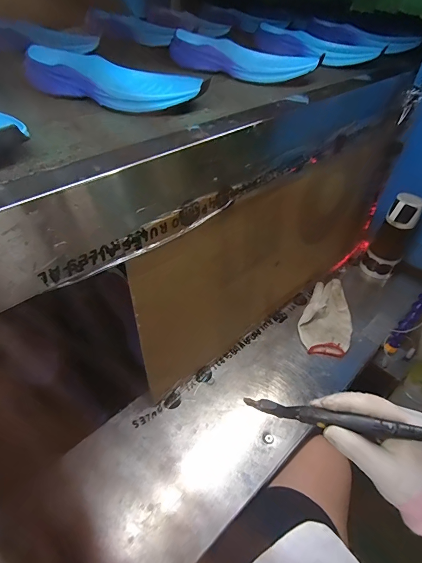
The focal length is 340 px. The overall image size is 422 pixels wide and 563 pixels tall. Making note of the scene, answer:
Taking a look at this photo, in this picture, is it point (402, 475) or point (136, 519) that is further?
point (136, 519)

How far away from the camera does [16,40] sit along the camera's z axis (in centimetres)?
60.2

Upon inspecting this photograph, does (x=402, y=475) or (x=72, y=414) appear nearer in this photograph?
(x=402, y=475)

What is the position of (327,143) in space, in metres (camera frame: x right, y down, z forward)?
(0.196, -0.232, 0.578)

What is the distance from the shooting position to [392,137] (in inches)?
28.46

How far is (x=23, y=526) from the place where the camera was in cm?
45.8

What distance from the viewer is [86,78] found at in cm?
43.6

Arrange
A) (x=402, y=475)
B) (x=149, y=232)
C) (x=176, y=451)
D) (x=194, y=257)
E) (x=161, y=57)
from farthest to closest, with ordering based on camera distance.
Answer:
(x=161, y=57) → (x=176, y=451) → (x=194, y=257) → (x=149, y=232) → (x=402, y=475)

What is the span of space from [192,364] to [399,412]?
0.39 meters

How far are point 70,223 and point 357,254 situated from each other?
686mm

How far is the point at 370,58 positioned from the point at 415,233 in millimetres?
406

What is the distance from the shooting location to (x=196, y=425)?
55.5 cm

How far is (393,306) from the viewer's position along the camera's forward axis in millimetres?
800

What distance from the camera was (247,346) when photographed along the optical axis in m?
0.68

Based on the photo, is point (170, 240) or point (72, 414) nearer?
point (170, 240)

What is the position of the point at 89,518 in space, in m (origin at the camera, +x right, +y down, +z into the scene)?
(-0.168, 0.327, 0.474)

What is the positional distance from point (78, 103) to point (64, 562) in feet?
1.94

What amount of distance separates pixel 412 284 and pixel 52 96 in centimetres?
83.0

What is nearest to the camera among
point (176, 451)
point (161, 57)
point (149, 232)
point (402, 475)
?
point (402, 475)

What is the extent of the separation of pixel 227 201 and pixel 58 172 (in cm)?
21.2

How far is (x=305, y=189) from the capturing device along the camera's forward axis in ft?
2.02

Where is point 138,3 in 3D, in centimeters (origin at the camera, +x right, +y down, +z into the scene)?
(-23.6, -90.2, 111.4)

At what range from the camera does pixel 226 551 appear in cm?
53.4
